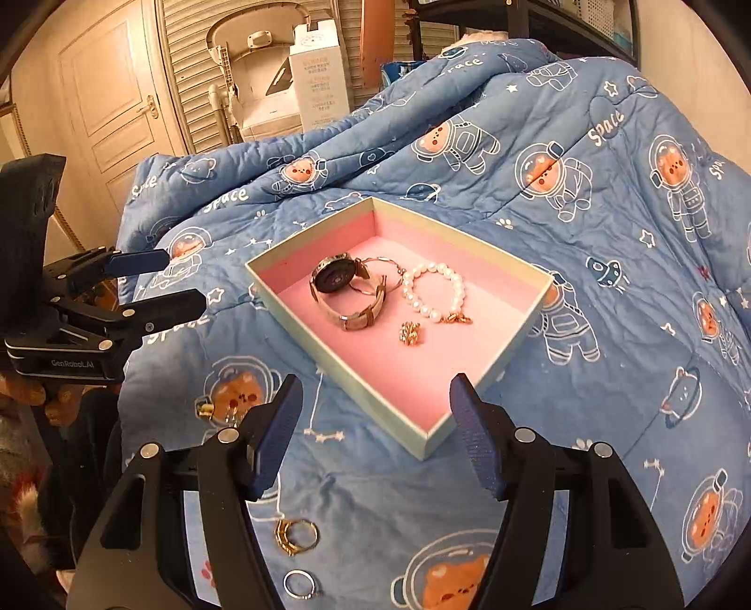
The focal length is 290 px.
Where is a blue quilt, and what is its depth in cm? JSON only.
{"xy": [569, 166], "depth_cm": 25.6}
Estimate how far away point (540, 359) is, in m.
0.188
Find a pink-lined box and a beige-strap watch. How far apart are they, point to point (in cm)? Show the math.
Pink-lined box: at (397, 382), depth ~ 19.3 cm
Beige-strap watch: at (334, 272), depth ~ 24.1 cm
Offset across the image ~ 9.4 cm
Depth offset = 24.1 - 19.3 = 4.8 cm
Total distance = sqrt(offset across the image**2 + depth offset**2) = sqrt(9.4**2 + 4.8**2) = 10.6 cm
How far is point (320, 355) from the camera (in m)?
0.178
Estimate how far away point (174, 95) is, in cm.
89.3
